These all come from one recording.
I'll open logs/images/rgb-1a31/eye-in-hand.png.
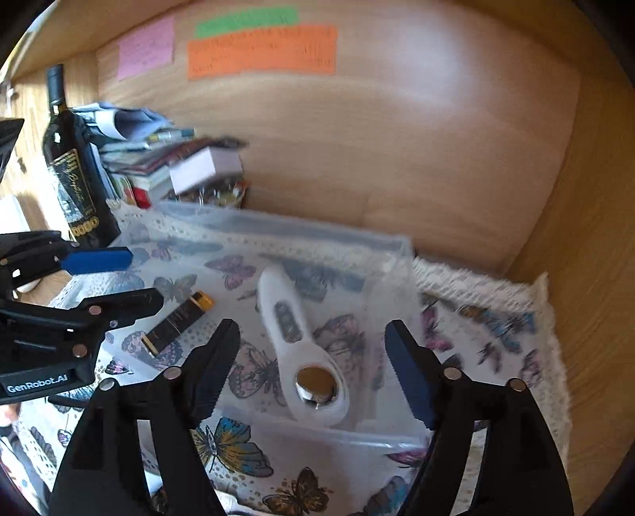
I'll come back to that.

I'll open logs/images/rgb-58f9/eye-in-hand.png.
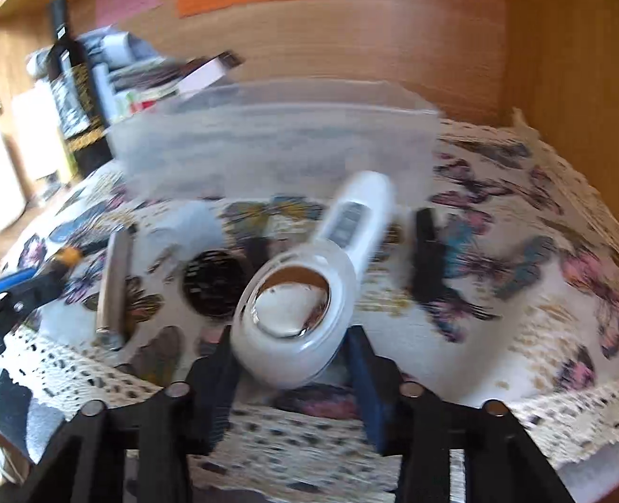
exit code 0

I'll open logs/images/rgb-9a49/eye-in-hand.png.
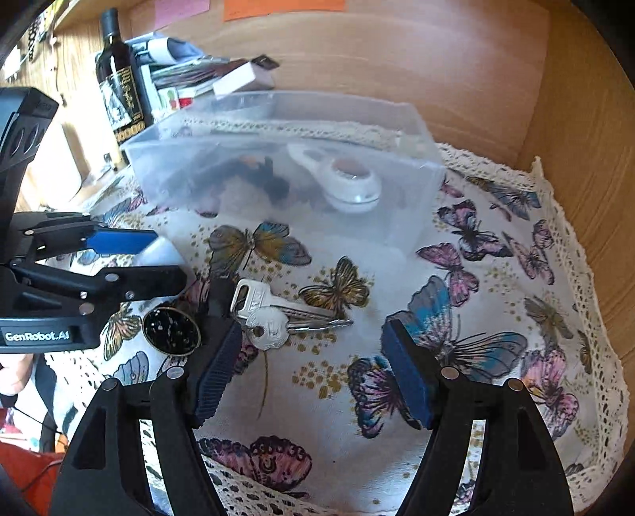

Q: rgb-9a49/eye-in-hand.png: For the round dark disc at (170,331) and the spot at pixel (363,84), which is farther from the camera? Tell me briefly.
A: Farther: the spot at pixel (363,84)
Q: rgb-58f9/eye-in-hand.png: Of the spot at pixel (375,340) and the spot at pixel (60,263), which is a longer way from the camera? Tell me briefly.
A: The farther one is the spot at pixel (60,263).
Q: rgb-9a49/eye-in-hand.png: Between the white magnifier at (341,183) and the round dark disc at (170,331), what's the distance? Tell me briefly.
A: Best guess: 13.1 cm.
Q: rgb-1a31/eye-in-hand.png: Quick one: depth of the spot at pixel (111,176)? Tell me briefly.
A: It's 22.6 cm away.
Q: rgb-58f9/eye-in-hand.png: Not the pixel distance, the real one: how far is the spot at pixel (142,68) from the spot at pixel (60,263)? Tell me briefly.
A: Estimated: 30.0 cm.
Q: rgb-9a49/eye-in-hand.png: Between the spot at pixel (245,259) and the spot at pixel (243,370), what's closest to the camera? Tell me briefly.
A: Closer: the spot at pixel (243,370)
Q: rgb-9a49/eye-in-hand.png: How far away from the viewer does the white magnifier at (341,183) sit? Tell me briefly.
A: 14.2 cm or so.
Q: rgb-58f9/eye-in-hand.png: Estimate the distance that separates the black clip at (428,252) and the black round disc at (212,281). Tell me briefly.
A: The distance is about 11.0 cm.
